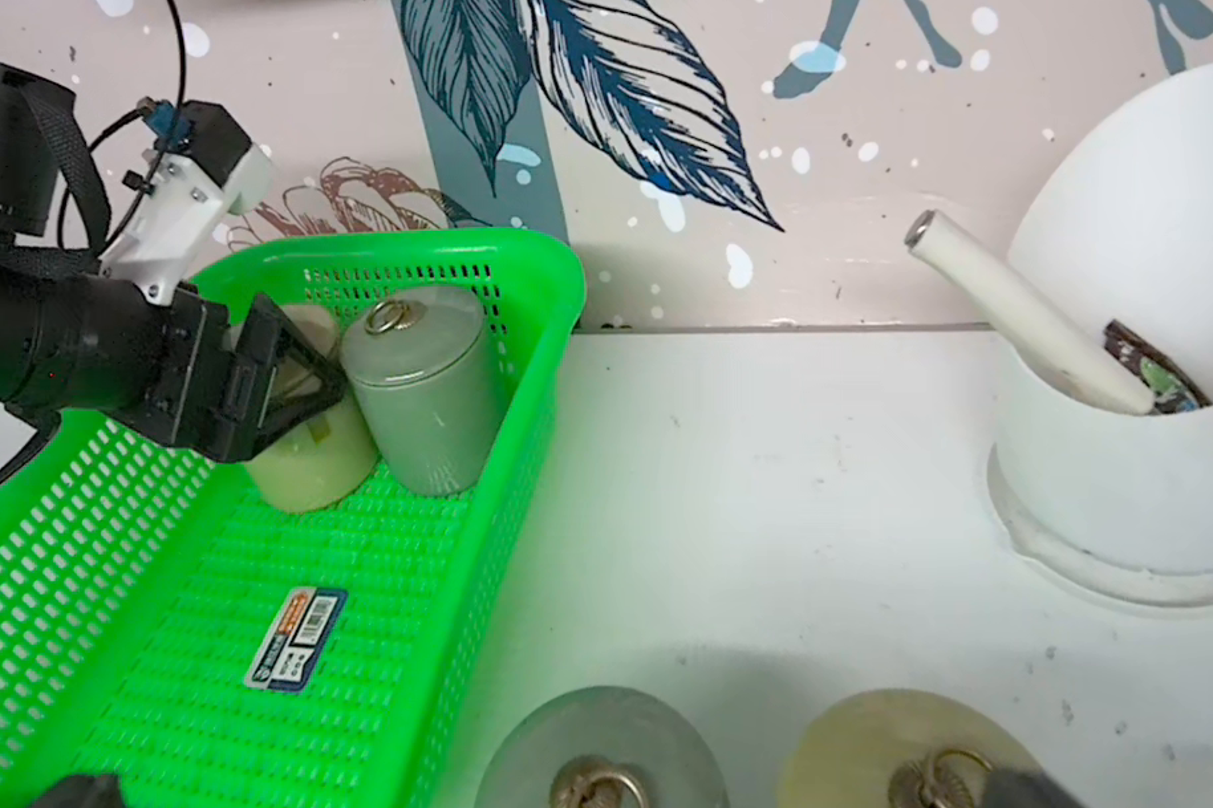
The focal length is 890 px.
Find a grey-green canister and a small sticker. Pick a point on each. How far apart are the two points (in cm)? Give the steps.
Grey-green canister: at (420, 352), depth ≈ 45.6 cm
Small sticker: at (287, 661), depth ≈ 43.8 cm
Difference in the image plane ≈ 15.4 cm
Depth difference = 45.6 − 43.8 = 1.8 cm
Straight-line distance = √(difference in the image plane² + depth difference²) = √(15.4² + 1.8²) = 15.5 cm
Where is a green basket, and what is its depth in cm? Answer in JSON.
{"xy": [65, 644], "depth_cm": 45.0}
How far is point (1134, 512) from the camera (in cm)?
33.9
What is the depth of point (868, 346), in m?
0.528
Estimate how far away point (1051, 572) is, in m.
0.392
